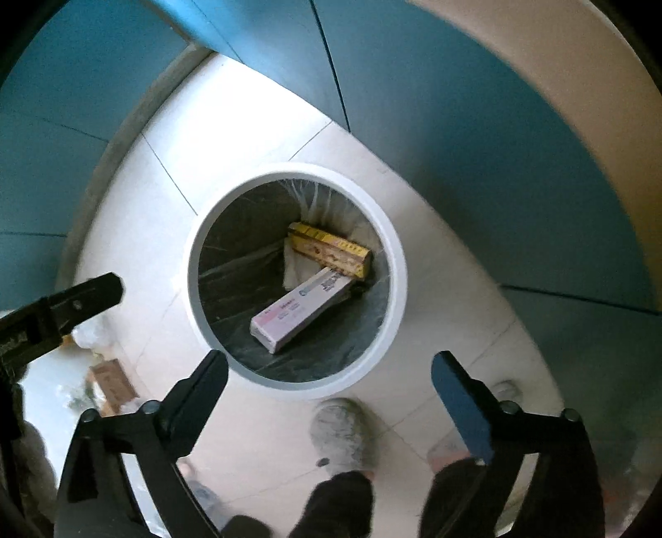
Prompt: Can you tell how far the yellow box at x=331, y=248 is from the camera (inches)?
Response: 12.9

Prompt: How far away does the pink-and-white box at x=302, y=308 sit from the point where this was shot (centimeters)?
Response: 30.5

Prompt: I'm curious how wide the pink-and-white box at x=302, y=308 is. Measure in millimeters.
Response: 46

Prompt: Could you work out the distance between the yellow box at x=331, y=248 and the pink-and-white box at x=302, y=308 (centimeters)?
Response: 8.5

